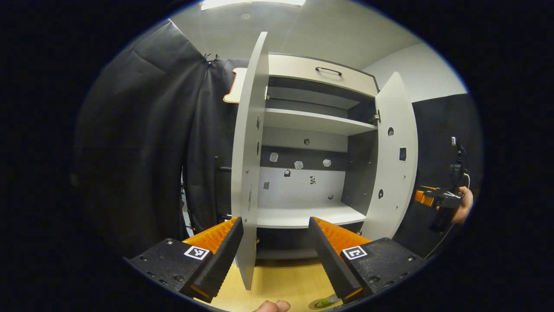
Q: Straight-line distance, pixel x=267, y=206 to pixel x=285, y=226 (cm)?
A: Around 19.8 centimeters, point to point.
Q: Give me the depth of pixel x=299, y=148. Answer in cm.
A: It's roughly 69.3 centimeters from the lens.
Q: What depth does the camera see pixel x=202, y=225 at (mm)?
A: I'd estimate 705 millimeters.
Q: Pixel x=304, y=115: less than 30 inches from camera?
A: yes
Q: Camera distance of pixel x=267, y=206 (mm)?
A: About 621 millimeters from the camera.
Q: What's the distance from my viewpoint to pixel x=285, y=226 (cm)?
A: That's 43.8 centimeters.
